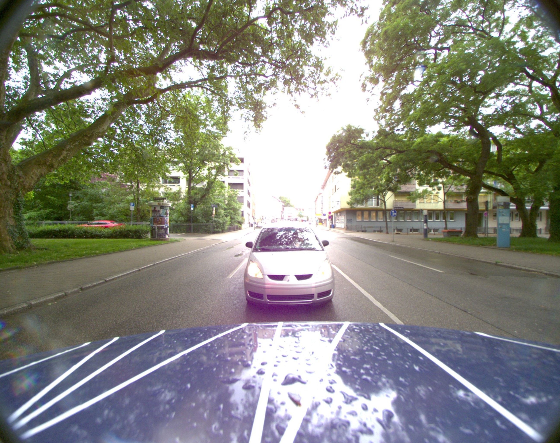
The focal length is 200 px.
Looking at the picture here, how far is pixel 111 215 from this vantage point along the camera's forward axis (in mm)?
24137

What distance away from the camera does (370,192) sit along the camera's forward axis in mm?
25227

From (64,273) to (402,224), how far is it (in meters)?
40.3

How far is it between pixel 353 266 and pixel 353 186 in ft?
75.3

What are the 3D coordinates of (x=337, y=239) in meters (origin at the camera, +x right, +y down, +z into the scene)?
(5.35, 1.48, 18.54)

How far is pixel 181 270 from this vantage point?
278 inches

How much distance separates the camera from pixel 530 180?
10060 millimetres

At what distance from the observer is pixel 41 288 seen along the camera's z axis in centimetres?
491

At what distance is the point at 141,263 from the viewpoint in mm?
7947

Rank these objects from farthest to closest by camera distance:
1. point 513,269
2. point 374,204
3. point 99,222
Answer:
point 374,204 → point 99,222 → point 513,269

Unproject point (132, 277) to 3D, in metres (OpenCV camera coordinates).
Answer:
(-4.77, 1.71, 6.31)

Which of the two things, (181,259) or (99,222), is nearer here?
(181,259)

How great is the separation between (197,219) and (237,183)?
2157 cm

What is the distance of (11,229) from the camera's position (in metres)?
7.06

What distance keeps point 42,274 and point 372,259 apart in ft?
38.2

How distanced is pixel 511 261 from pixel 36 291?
617 inches

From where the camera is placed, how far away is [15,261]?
21.1ft

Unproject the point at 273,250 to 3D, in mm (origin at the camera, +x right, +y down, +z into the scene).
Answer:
(-202, 734, 5364)

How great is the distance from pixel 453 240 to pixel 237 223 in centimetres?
3220

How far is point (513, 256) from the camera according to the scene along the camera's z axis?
9.03 meters

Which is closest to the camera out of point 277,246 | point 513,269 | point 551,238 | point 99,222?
point 277,246

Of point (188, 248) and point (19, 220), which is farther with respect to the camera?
point (188, 248)

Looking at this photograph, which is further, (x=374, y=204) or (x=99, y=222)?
(x=374, y=204)
